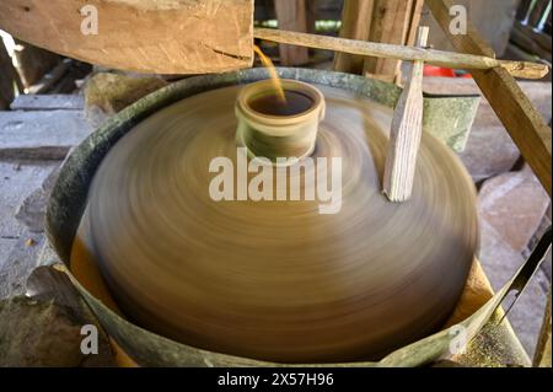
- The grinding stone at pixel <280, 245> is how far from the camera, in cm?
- 124.2cm
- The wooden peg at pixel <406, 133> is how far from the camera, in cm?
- 127.1cm
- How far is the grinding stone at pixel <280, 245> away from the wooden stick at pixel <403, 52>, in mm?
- 453mm
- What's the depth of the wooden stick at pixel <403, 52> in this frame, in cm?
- 118.7cm
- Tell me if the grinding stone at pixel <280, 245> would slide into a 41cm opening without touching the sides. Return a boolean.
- false
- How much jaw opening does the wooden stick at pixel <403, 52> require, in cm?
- 2.4cm
